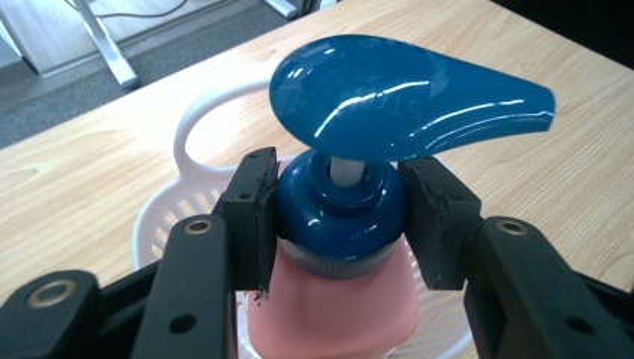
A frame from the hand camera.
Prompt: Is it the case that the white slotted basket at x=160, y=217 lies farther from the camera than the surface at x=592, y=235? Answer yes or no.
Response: no

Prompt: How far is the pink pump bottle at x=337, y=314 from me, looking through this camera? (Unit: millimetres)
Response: approximately 91 millimetres

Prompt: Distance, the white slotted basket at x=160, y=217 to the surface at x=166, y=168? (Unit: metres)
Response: approximately 0.134 metres

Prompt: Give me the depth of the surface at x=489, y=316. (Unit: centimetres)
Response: approximately 6.7 centimetres

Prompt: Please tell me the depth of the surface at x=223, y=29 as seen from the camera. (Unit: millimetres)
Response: approximately 1468 millimetres

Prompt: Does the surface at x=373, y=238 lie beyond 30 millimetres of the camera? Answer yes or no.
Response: yes

